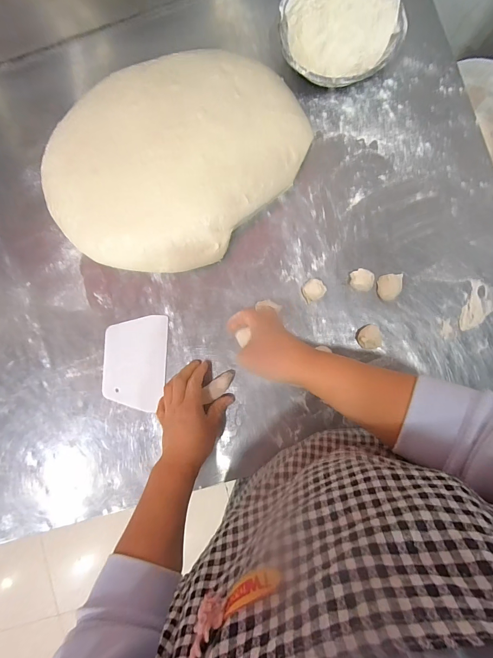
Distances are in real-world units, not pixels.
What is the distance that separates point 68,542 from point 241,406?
1.325 meters

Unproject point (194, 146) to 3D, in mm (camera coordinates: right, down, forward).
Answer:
(-75, -264, 464)

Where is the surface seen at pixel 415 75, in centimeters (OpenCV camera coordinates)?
(26.5, -39.8, 50.4)

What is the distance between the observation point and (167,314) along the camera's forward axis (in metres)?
0.510

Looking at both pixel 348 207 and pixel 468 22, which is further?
pixel 468 22

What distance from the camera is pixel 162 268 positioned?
491 millimetres

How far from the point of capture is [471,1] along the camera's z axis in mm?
708

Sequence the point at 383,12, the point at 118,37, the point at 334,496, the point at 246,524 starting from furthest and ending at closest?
the point at 118,37 → the point at 383,12 → the point at 246,524 → the point at 334,496

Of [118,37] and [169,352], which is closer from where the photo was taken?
[169,352]

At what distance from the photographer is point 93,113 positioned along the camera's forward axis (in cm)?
50.2

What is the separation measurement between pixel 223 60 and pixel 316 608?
0.654 metres

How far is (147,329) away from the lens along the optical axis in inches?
20.08

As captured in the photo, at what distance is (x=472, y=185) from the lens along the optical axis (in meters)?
0.489

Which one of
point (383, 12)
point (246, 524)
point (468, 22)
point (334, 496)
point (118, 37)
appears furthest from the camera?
point (118, 37)

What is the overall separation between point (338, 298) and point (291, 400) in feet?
0.566

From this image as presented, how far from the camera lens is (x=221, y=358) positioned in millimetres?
502

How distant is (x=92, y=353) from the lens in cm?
51.8

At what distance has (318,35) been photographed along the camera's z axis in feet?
1.643

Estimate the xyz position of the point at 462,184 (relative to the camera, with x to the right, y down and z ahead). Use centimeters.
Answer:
(33.1, -22.1, 49.2)

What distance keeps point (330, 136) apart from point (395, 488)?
20.00 inches

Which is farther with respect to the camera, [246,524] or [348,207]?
[348,207]

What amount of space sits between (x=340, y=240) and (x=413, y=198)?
0.421 ft

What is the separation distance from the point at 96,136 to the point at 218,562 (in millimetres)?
566
